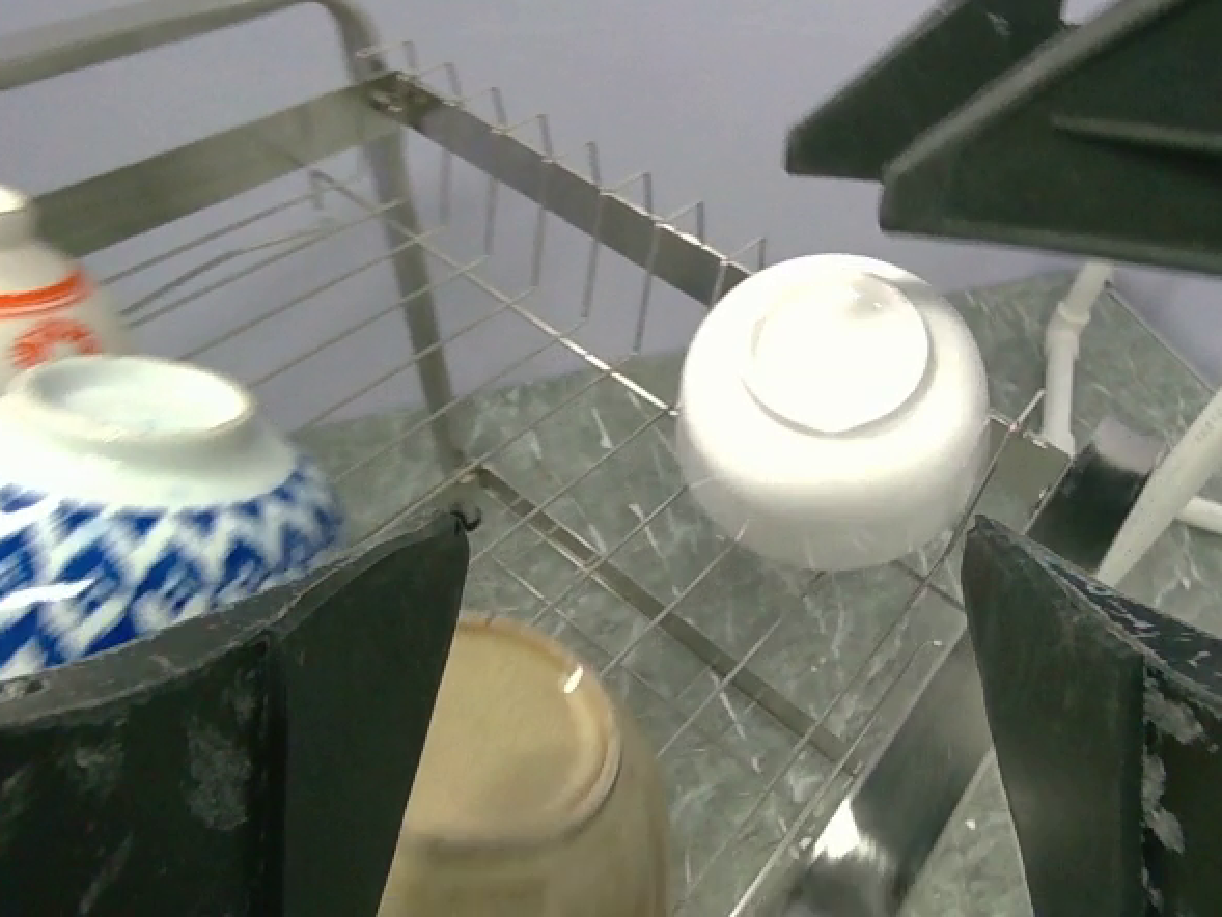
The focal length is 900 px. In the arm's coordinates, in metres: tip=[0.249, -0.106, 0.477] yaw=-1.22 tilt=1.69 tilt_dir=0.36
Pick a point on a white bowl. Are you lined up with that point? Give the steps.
White bowl: pixel (830, 420)
Where the gripper would land, going straight down: below the image
Error right in the image ≈ 0.039 m
Error up in the image ≈ 0.096 m
Image right, in the arm's axes = (cos(yaw), sin(yaw)) = (cos(-1.22), sin(-1.22)) = (0.344, -0.939)
Image up, in the arm's axes = (-sin(yaw), cos(yaw)) = (0.939, 0.344)
Move = error right × image right + error up × image up = 0.039 × (0.344, -0.939) + 0.096 × (0.939, 0.344) = (0.104, -0.004) m
Target = tip + move = (0.249, -0.106) + (0.104, -0.004) = (0.353, -0.110) m
Length of the move = √(0.104² + (-0.004)²) = 0.104 m
Lined up (within 0.02 m)? 0.104 ≥ 0.02, so no
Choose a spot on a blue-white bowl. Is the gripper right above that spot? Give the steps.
Blue-white bowl: pixel (98, 507)
Where the gripper would land, going straight down: below the image
Error right in the image ≈ -0.125 m
Error up in the image ≈ 0.027 m
Image right, in the arm's axes = (cos(yaw), sin(yaw)) = (cos(-1.22), sin(-1.22)) = (0.344, -0.939)
Image up, in the arm's axes = (-sin(yaw), cos(yaw)) = (0.939, 0.344)
Move = error right × image right + error up × image up = -0.125 × (0.344, -0.939) + 0.027 × (0.939, 0.344) = (-0.018, 0.127) m
Target = tip + move = (0.249, -0.106) + (-0.018, 0.127) = (0.231, 0.021) m
Length of the move = √((-0.018)² + 0.127²) = 0.128 m
Lined up (within 0.02 m)? 0.128 ≥ 0.02, so no
